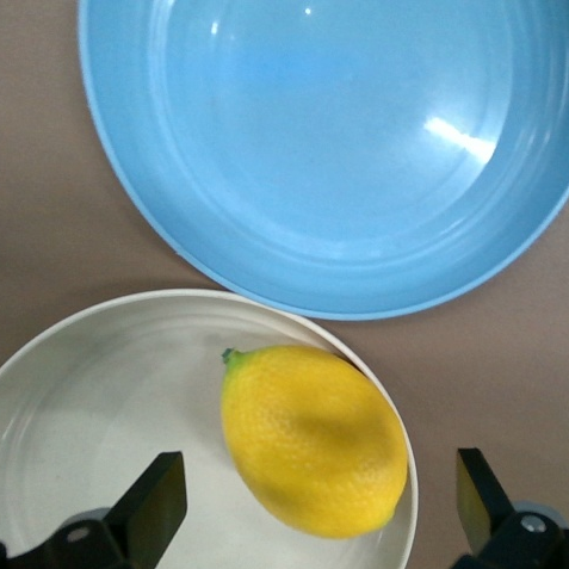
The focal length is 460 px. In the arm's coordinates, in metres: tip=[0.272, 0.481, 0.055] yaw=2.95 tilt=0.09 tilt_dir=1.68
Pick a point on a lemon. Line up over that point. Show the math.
Lemon: pixel (314, 438)
Where the gripper would land: (322, 455)
Error right in the image ≈ -0.003 m
Error up in the image ≈ 0.005 m
Image right, in the arm's axes = (cos(yaw), sin(yaw)) = (cos(2.95), sin(2.95)) = (-0.982, 0.190)
Image up, in the arm's axes = (-sin(yaw), cos(yaw)) = (-0.190, -0.982)
Move = error right × image right + error up × image up = -0.003 × (-0.982, 0.190) + 0.005 × (-0.190, -0.982) = (0.002, -0.005) m
Target = tip + move = (0.272, 0.481) + (0.002, -0.005) = (0.274, 0.476) m
Length of the move = √(0.002² + (-0.005)²) = 0.005 m
Already lined up (within 0.02 m)? 0.005 < 0.02, so yes
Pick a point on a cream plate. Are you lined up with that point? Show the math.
Cream plate: pixel (63, 407)
Where the gripper would land: (322, 455)
Error right in the image ≈ -0.115 m
Error up in the image ≈ 0.001 m
Image right, in the arm's axes = (cos(yaw), sin(yaw)) = (cos(2.95), sin(2.95)) = (-0.982, 0.190)
Image up, in the arm's axes = (-sin(yaw), cos(yaw)) = (-0.190, -0.982)
Move = error right × image right + error up × image up = -0.115 × (-0.982, 0.190) + 0.001 × (-0.190, -0.982) = (0.113, -0.023) m
Target = tip + move = (0.272, 0.481) + (0.113, -0.023) = (0.385, 0.458) m
Length of the move = √(0.113² + (-0.023)²) = 0.115 m
Lined up (within 0.02 m)? 0.115 ≥ 0.02, so no
